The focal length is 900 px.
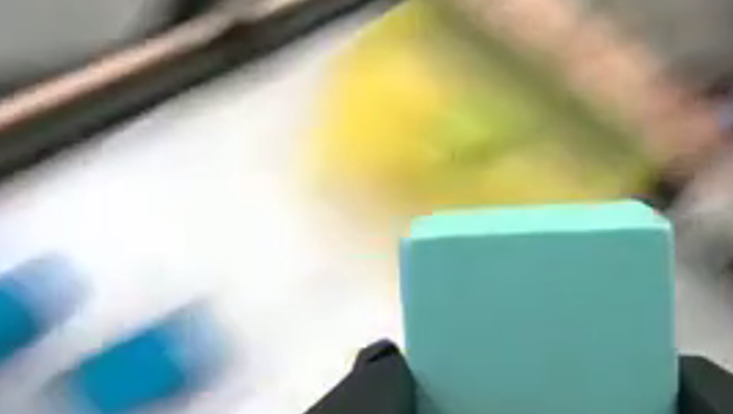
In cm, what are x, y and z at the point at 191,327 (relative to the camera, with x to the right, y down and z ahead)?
(-8.2, 5.7, 43.5)

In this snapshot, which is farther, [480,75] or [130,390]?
[480,75]

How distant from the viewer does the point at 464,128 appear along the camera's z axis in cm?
56.9

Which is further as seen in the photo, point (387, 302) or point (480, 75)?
point (480, 75)

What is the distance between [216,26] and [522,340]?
508mm

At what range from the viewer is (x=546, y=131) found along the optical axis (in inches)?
23.25

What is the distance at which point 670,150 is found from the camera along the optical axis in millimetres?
685

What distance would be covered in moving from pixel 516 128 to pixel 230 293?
23.8 cm

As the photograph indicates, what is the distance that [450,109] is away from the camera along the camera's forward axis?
1.892 ft

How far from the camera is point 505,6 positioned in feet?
2.437

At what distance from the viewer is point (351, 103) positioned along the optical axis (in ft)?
1.705

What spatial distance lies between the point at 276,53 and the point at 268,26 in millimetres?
22

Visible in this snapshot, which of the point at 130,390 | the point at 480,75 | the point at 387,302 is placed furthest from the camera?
the point at 480,75

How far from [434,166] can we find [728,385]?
1.416 ft

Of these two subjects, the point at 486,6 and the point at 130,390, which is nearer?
the point at 130,390

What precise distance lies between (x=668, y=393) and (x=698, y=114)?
0.734 m

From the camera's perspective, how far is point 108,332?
16.44 inches

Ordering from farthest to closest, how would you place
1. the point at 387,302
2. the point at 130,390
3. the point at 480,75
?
the point at 480,75 > the point at 387,302 > the point at 130,390

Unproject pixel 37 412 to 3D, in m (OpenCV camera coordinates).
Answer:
(-0.134, 0.085, 0.380)

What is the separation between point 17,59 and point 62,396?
1.415 m

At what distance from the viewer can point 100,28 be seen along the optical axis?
5.914 feet

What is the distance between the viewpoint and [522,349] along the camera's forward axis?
0.095 m

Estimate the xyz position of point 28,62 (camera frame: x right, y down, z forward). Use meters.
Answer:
(-0.597, -0.258, 1.679)
